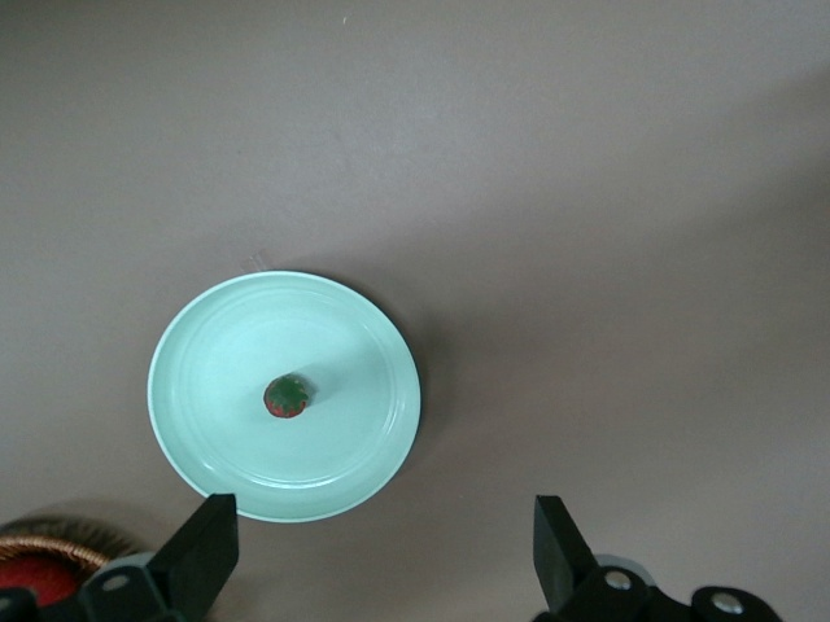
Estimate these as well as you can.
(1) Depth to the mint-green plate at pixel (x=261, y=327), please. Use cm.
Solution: 38 cm
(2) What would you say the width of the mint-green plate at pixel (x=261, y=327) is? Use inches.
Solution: 8 in
